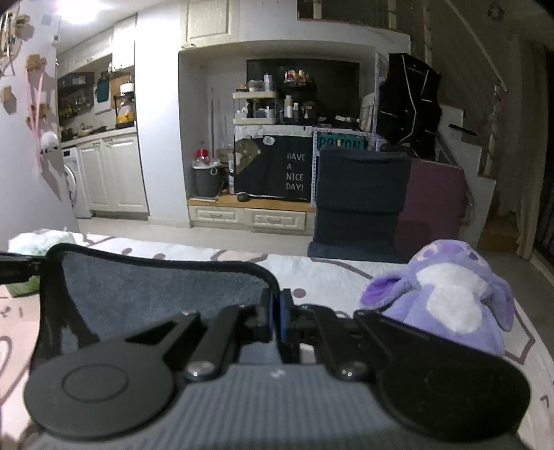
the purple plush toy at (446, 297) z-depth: 0.25 m
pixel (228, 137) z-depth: 2.25 m
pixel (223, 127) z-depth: 2.20 m
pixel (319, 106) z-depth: 1.94 m
